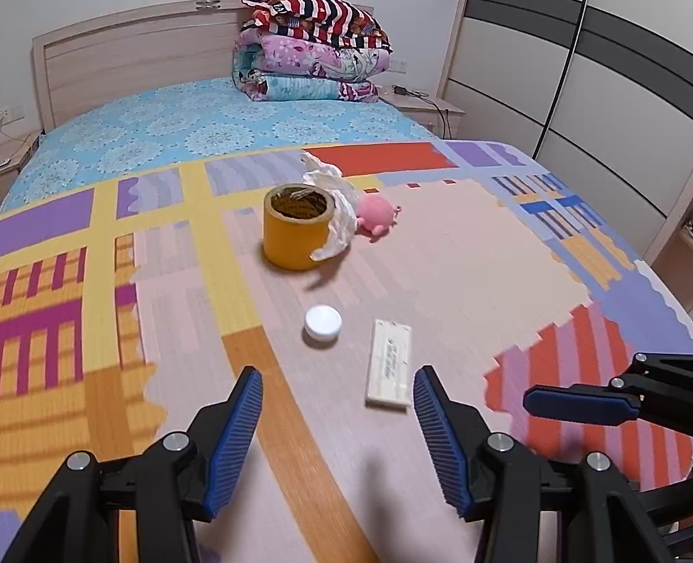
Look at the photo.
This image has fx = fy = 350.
Query: Hey, which is nearer the camera, the yellow tape roll seen at (x=298, y=225) or the headboard seen at (x=132, y=49)?
Options: the headboard | the yellow tape roll
Result: the yellow tape roll
Query: is the spot at (x=528, y=335) behind the wardrobe seen at (x=584, y=43) depth-wise
Options: No | Yes
Result: No
Query: delta depth the spot at (x=460, y=126) vs the flat white packet seen at (x=388, y=370)?
Options: 1057mm | 1873mm
Result: 1873mm
Query: Guess how far the spot at (x=522, y=55) is from the lens.
Options: 1480mm | 698mm
Result: 1480mm
Query: Which one's further back, the white bottle cap seen at (x=323, y=324) or the small pink toy seen at (x=374, y=216)?
Options: the small pink toy | the white bottle cap
Result: the small pink toy
